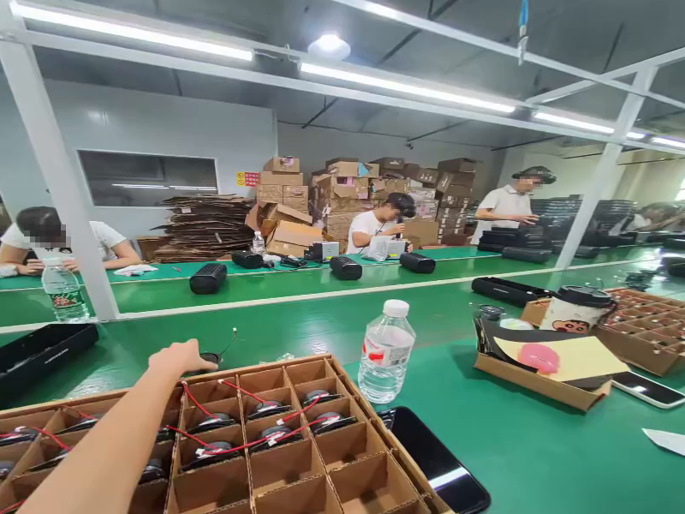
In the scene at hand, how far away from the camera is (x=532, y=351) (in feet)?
1.731

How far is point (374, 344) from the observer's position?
0.376 m

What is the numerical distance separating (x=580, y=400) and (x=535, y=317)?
1.210ft

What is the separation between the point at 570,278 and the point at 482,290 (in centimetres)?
107.5

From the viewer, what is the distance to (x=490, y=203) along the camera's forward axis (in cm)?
246.9

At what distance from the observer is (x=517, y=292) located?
995mm

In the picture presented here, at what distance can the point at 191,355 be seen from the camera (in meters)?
0.386

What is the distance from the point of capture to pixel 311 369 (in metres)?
0.417

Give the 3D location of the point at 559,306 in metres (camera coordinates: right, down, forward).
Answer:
(0.462, 0.144, 0.619)

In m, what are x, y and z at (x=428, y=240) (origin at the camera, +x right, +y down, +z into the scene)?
(1.615, -0.410, 5.408)

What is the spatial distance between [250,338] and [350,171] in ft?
11.722

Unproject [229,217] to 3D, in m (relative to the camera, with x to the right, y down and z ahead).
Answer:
(-1.504, -0.693, 3.472)

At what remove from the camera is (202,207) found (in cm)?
340.6

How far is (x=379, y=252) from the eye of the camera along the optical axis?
5.164 feet

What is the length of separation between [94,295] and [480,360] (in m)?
0.940

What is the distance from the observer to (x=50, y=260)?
0.606m

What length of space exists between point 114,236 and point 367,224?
5.354 ft
